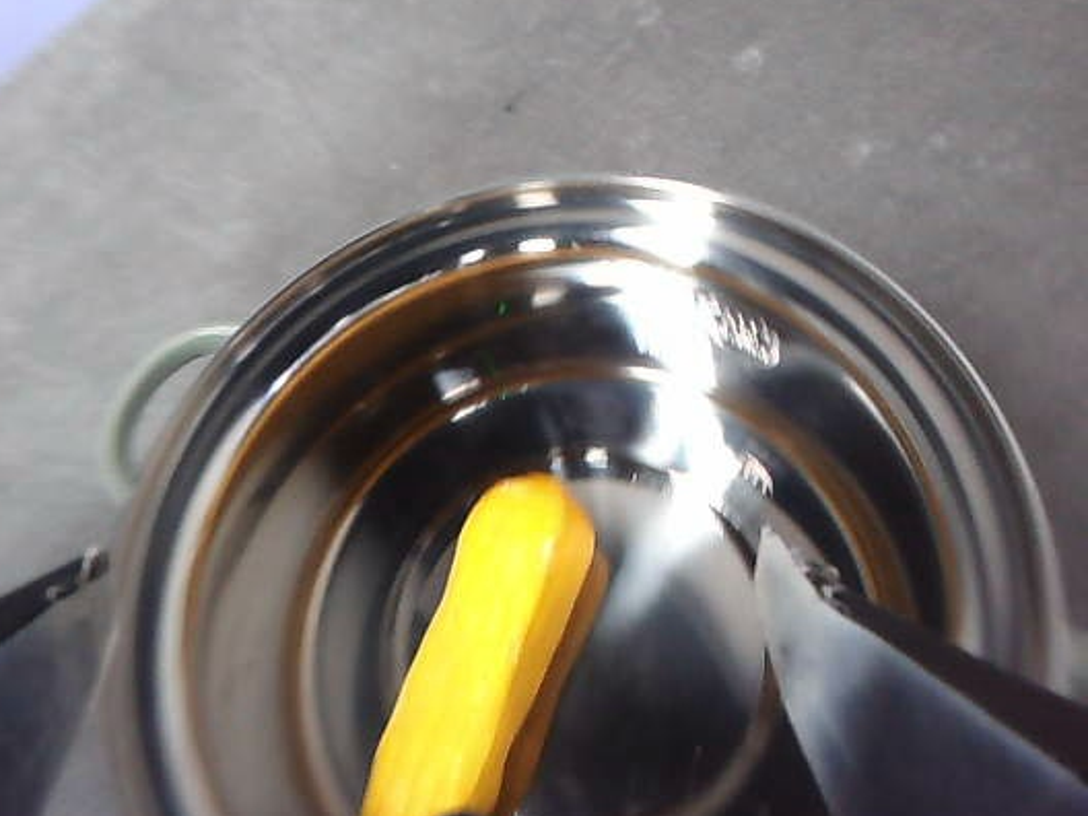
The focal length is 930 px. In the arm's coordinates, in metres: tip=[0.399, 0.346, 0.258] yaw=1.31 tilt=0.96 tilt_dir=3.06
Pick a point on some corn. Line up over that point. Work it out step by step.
Corn: pixel (483, 660)
Spot straight below the gripper: (585, 801)
Gap right in the picture ≈ -0.024 m
Gap up in the picture ≈ 0.032 m
Picture right, in the arm's axes = (cos(yaw), sin(yaw)) = (cos(1.31), sin(1.31)) = (0.258, 0.966)
Picture up, in the arm's axes = (-sin(yaw), cos(yaw)) = (-0.966, 0.258)
Move = gap right × picture right + gap up × picture up = -0.024 × (0.258, 0.966) + 0.032 × (-0.966, 0.258) = (-0.037, -0.015) m
Target = tip + move = (0.399, 0.346) + (-0.037, -0.015) = (0.362, 0.331) m
Length of the move = √((-0.037)² + (-0.015)²) = 0.040 m
Lined up before the move (within 0.02 m)? 0.040 ≥ 0.02, so no
